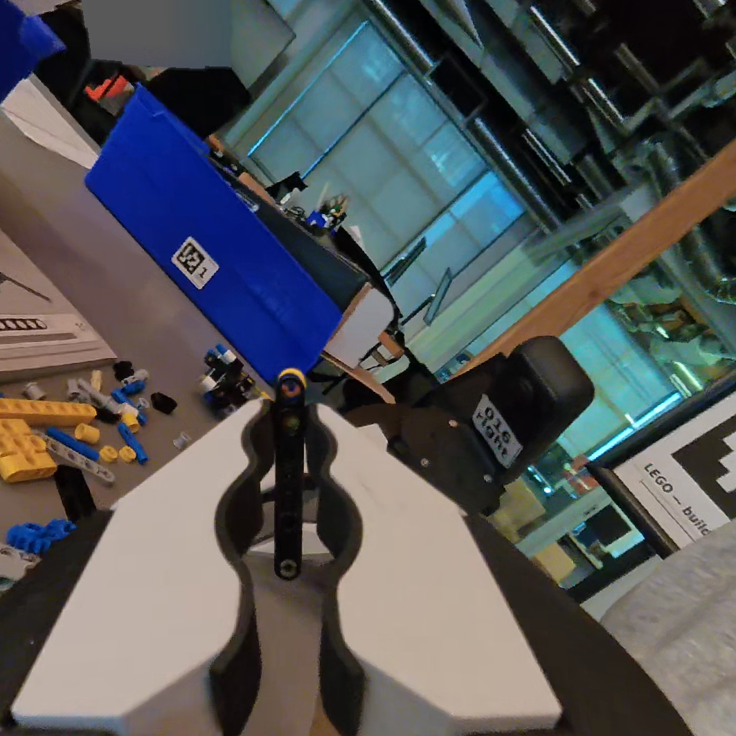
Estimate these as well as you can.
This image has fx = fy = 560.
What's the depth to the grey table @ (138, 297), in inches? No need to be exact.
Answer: Approx. 17 inches
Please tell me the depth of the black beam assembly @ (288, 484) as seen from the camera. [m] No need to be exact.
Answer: Approx. 0.14 metres
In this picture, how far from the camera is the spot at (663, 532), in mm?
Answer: Approx. 762 millimetres
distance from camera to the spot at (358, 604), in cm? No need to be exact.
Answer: Approx. 7 centimetres
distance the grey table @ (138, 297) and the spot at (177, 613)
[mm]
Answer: Approx. 410 millimetres
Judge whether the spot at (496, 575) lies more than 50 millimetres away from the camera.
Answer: Yes
